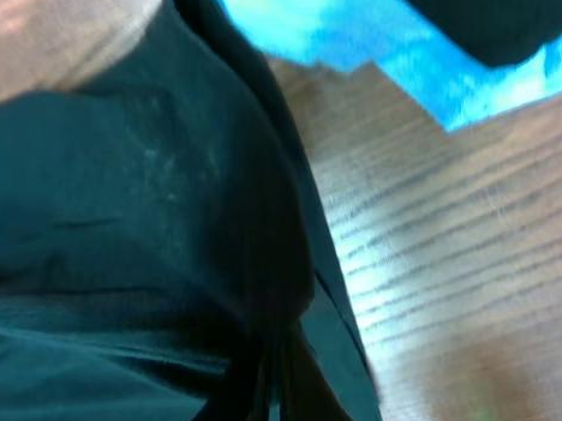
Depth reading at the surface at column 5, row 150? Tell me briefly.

15.1 centimeters.

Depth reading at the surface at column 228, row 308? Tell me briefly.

17.6 centimeters.

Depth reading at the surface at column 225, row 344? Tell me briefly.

18.3 centimeters.

